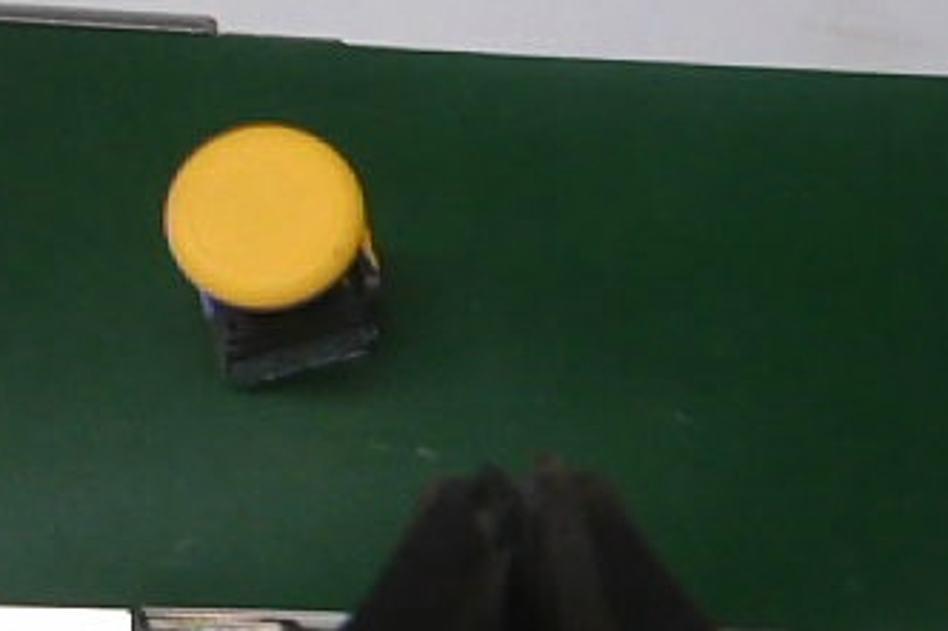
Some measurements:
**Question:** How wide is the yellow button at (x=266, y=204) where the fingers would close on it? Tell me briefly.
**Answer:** The width of the yellow button at (x=266, y=204) is 4.0 cm.

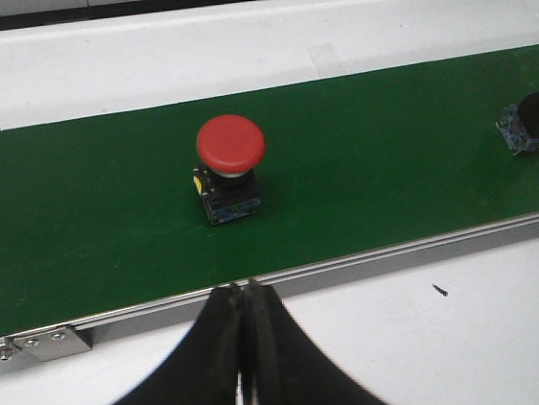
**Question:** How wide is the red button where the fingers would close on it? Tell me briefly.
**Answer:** The width of the red button is 3.7 cm.

